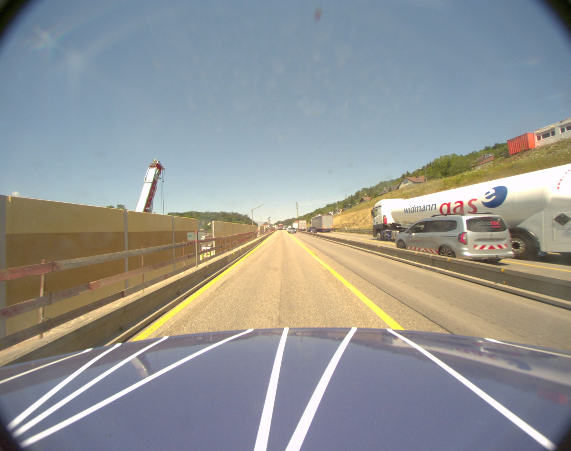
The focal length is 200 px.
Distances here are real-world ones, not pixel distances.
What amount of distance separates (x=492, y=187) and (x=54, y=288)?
1848cm

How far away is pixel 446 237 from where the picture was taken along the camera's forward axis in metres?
7.31

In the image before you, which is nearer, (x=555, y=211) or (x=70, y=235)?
(x=555, y=211)

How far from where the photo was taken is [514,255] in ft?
19.1

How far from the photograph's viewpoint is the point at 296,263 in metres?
9.13

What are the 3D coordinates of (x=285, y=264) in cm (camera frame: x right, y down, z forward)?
(-5, 164, 900)

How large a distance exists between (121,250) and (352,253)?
12789 mm

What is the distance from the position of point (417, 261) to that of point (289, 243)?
1297 centimetres

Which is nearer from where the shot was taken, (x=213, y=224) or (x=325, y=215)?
(x=213, y=224)

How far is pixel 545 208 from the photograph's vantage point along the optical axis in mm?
6818

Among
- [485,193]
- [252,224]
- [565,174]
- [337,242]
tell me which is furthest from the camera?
[252,224]

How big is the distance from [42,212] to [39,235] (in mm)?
877

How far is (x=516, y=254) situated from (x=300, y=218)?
55.3m

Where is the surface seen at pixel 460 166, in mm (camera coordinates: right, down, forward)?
(59056, -20864, 68040)

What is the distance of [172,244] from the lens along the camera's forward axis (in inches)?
632

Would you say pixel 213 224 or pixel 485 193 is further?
pixel 213 224

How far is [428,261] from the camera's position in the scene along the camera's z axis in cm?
638

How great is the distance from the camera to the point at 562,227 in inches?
254

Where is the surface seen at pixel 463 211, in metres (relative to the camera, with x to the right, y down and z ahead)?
(8.71, -0.80, 9.89)

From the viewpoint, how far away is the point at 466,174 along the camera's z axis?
92.9 feet

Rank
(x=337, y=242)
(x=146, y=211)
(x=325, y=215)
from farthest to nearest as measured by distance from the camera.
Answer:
(x=325, y=215) → (x=146, y=211) → (x=337, y=242)

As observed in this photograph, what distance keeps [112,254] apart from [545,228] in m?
18.3

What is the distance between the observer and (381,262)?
861cm
